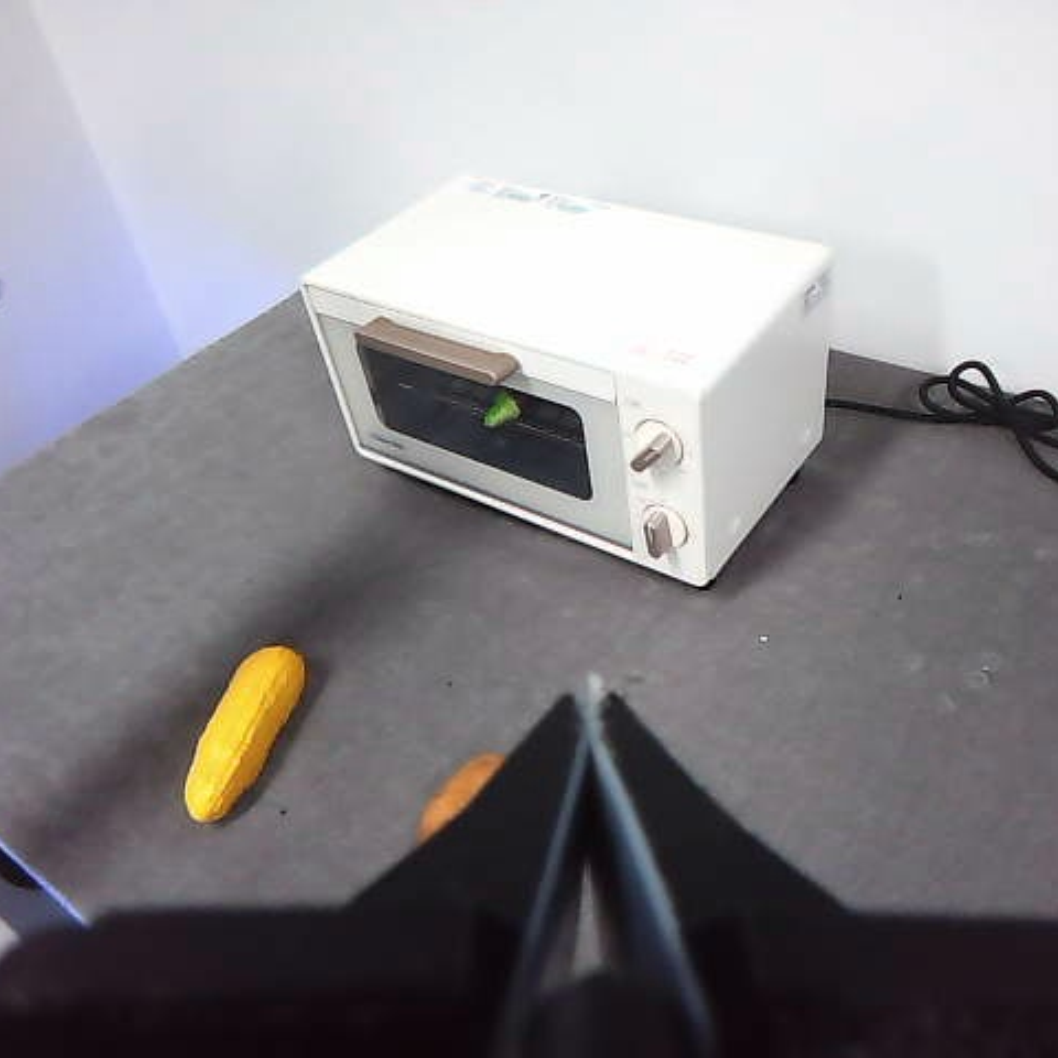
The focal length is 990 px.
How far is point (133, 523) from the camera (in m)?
0.885
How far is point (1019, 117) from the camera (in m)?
0.754
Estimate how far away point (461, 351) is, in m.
0.711
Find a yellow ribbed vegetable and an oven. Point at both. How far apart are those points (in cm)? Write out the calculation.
Yellow ribbed vegetable: at (245, 728), depth ≈ 66.4 cm
Oven: at (598, 276), depth ≈ 72.8 cm
Offset in the image plane ≈ 39.6 cm
Depth offset = 72.8 − 66.4 = 6.4 cm
Total distance = √(offset in the image plane² + depth offset²) = √(39.6² + 6.4²) = 40.1 cm
